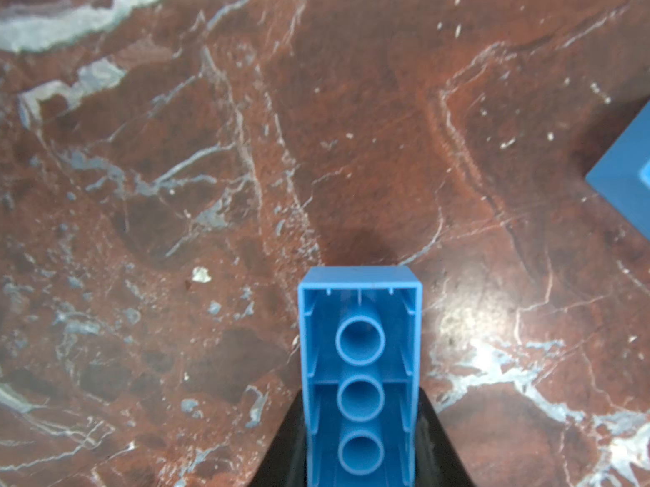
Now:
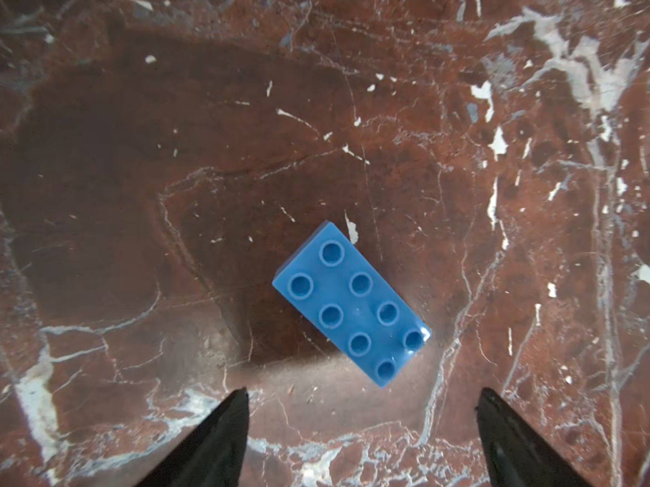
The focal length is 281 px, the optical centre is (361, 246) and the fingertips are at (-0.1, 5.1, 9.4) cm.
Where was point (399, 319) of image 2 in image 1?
out of view
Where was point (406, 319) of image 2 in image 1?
out of view
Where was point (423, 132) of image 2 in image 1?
out of view
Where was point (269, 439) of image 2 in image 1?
[570, 405]
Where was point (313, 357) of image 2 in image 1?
[630, 295]
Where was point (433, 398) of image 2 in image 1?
out of view
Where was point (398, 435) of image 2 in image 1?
out of view
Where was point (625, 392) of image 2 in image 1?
out of view
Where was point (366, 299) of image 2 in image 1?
out of view
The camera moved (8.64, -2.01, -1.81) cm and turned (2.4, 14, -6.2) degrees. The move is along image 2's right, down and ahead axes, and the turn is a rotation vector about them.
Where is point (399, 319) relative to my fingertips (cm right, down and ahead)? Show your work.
Match in image 1: out of view, so can't triangulate
Depth by eye ≈ 11.7 cm
Right of the camera = (x - centre x) * depth / focal length = (399 - 361) * 11.7 / 281 = 1.6 cm
Down from the camera = (y - centre y) * depth / focal length = (319 - 246) * 11.7 / 281 = 3.0 cm
Offset = (right, down, depth) - fingertips = (1.6, 3.0, 11.7) - (-0.1, 5.1, 9.4) = (1.7, -2.1, 2.3) cm
Between the fingers? no
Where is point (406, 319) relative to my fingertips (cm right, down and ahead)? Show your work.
Match in image 1: out of view, so can't triangulate
Depth by eye ≈ 11.8 cm
Right of the camera ≈ 1.9 cm
Down from the camera ≈ 2.9 cm
Offset = (right, down, depth) - fingertips = (1.9, 2.9, 11.8) - (-0.1, 5.1, 9.4) = (2.0, -2.2, 2.4) cm
Between the fingers? no
